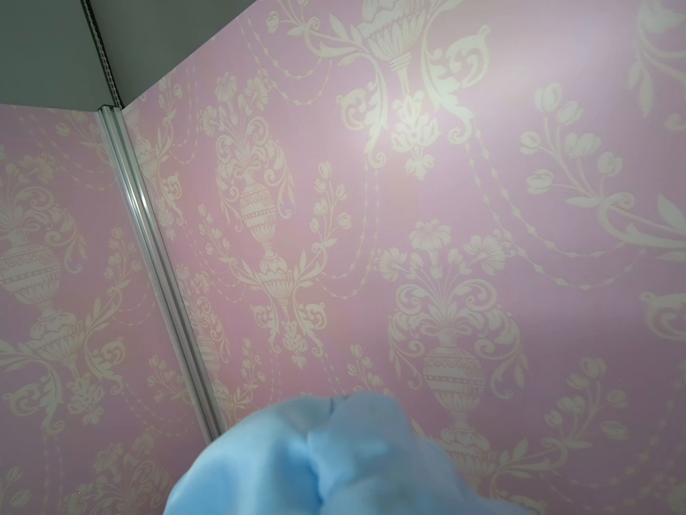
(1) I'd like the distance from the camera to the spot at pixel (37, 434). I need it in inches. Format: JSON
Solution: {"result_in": 18.0}
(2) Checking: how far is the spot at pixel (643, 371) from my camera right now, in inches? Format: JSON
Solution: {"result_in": 13.0}
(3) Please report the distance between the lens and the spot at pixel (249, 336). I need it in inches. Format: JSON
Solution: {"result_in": 23.6}
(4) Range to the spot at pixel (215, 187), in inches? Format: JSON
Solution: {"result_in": 20.7}
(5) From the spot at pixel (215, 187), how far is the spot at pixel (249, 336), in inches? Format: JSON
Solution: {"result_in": 11.5}
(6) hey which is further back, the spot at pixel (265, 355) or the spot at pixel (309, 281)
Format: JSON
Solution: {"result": "spot at pixel (265, 355)"}
